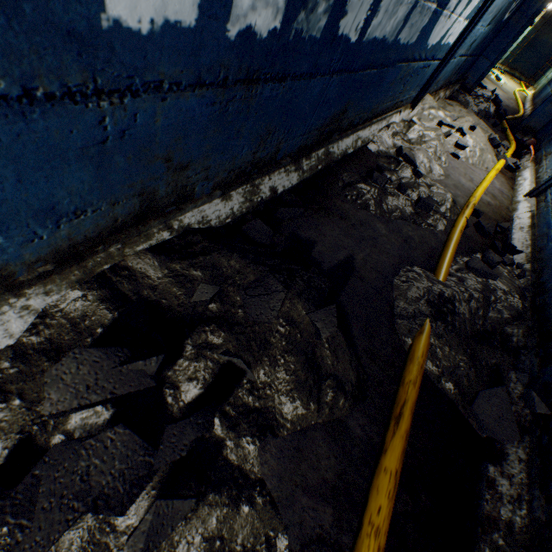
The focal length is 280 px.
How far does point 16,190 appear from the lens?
590 mm

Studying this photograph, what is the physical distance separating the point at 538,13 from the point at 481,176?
377cm

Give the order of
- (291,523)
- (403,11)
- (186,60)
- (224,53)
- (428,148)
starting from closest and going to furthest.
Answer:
(186,60) < (224,53) < (291,523) < (403,11) < (428,148)

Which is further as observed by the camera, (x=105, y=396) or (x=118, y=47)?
(x=105, y=396)

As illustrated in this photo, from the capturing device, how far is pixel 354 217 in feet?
5.94

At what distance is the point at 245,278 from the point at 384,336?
0.75m

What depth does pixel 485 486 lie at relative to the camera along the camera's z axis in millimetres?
1071

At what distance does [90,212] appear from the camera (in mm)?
782

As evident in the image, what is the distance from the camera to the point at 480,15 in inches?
102

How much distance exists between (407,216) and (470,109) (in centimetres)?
443

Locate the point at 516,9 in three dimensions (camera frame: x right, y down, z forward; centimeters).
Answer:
(376, -418, 432)

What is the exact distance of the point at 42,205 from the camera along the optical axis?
0.66 metres

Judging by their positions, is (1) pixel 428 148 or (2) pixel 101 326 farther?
(1) pixel 428 148

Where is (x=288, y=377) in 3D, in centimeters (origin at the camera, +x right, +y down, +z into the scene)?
(5, 37, 101)

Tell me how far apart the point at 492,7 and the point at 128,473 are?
4.83m

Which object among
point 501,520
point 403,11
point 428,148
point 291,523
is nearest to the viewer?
point 291,523

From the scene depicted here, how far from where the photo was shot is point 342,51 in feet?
3.99

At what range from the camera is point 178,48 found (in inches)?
25.3

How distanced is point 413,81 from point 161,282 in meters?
2.94

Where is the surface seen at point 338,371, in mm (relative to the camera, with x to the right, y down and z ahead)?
(244, 371, 1075)

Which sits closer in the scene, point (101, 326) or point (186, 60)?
point (186, 60)

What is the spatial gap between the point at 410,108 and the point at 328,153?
205 cm

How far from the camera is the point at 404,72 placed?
6.98 ft
